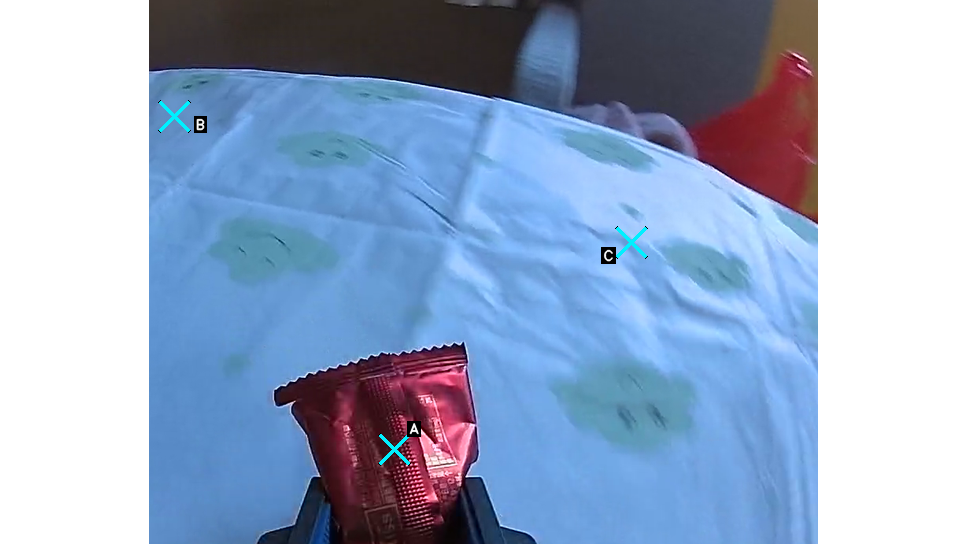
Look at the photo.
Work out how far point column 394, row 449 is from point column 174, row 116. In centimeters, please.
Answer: 33.0 cm
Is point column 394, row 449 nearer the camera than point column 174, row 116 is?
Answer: yes
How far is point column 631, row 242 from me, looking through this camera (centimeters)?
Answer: 26.2 cm
